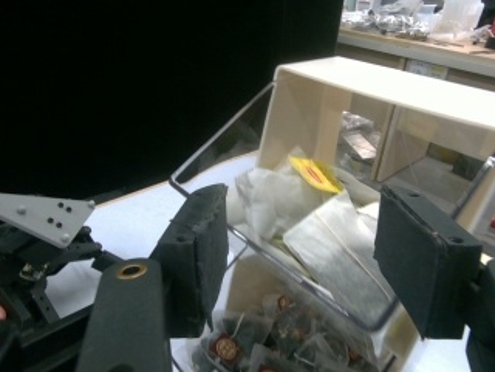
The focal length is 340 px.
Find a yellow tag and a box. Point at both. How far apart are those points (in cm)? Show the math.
Yellow tag: at (314, 171), depth: about 19.1 cm
Box: at (355, 103), depth: about 24.8 cm
Difference across the image: about 6.4 cm
Depth difference = 24.8 - 19.1 = 5.7 cm
Total distance = sqrt(difference across the image^2 + depth difference^2) = sqrt(6.4^2 + 5.7^2) = 8.6 cm
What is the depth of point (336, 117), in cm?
26.0
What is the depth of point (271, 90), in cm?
21.3
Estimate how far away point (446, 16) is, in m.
1.577
